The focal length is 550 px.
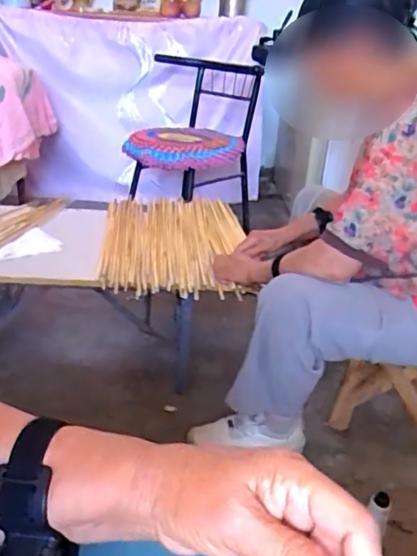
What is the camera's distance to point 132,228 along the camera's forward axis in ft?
4.84

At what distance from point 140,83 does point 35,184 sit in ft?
2.44

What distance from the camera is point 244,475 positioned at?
0.890 feet

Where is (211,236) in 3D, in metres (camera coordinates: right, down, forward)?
(0.005, -0.115, 1.483)

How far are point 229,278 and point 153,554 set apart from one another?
79.9 centimetres

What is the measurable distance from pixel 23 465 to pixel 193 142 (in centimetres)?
173.0

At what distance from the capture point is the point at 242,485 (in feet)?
0.88

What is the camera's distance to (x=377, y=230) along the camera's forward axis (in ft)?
3.03

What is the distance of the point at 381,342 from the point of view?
3.264ft

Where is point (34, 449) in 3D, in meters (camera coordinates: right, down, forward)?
(-0.102, 0.099, 0.321)

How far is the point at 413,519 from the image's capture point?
1092 mm

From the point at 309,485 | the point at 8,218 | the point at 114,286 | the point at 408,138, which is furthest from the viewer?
the point at 8,218

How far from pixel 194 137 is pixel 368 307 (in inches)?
47.31

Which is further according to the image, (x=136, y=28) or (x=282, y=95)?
(x=136, y=28)

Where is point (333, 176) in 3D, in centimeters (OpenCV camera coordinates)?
(36.6, -30.5, 165.5)

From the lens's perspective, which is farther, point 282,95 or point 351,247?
point 282,95

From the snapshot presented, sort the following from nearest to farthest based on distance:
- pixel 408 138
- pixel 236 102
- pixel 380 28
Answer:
pixel 408 138 < pixel 380 28 < pixel 236 102

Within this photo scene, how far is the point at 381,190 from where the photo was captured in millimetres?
906

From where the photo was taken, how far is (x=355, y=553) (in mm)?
250

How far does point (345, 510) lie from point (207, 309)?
1.48 m

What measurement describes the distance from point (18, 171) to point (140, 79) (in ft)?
2.42

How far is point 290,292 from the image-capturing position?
0.96 m
